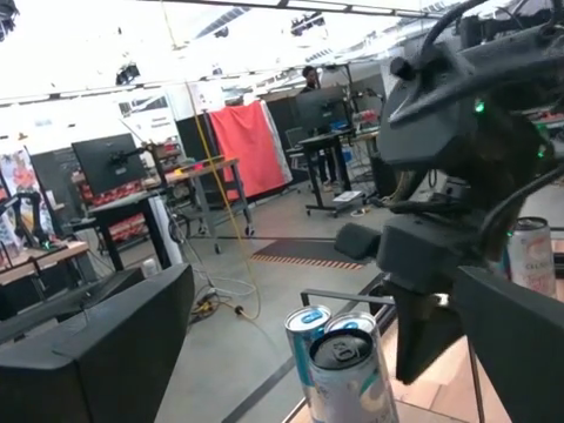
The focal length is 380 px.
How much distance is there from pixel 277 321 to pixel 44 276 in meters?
1.65

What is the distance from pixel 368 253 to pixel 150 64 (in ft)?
17.50

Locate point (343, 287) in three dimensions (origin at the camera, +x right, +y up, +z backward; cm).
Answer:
(44.2, -54.1, -270.7)

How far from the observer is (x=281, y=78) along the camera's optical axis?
5532 mm

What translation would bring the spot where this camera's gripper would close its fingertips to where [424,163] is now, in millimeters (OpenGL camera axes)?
(72, 48, -113)

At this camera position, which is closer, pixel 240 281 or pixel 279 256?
pixel 240 281

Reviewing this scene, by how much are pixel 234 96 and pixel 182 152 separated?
3.742 feet

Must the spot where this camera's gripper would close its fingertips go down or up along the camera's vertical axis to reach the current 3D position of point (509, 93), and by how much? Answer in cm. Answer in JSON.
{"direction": "up", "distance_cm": 9.5}

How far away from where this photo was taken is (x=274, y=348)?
2.22 metres

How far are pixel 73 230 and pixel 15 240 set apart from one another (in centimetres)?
44.2

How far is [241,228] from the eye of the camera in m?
4.94

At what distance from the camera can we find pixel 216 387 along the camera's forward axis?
200.9cm

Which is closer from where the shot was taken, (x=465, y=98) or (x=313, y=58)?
(x=465, y=98)

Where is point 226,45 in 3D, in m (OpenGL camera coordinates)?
(-0.749, 2.239, -5.149)

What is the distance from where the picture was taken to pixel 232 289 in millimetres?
3203

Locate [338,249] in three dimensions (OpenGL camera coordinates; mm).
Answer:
(49, -33, -324)

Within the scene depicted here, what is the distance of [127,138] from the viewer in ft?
10.69

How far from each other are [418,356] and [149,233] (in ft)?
11.38

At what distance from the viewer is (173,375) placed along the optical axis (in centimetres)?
222.9

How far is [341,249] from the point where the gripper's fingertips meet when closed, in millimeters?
215

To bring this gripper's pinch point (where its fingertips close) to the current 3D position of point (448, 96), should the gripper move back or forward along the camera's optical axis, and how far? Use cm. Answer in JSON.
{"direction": "forward", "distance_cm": 9.7}

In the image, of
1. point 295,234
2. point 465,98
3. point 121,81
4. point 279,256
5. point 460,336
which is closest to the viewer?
point 465,98

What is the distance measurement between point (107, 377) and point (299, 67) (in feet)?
18.47

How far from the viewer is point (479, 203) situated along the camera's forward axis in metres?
0.26

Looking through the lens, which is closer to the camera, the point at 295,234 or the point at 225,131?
the point at 295,234

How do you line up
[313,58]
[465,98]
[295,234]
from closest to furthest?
[465,98]
[295,234]
[313,58]

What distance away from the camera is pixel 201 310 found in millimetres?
2930
